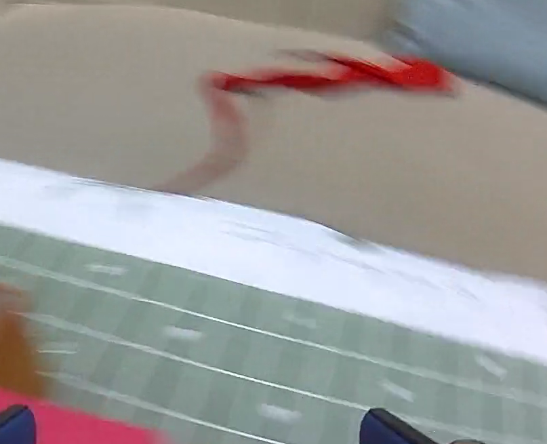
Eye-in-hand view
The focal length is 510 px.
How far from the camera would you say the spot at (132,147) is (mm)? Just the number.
612
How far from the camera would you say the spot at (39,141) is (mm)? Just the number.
604
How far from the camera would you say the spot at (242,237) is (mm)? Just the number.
508
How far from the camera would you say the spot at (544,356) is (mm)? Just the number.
448
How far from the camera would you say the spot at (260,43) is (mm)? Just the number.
890
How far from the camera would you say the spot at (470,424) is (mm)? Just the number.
381
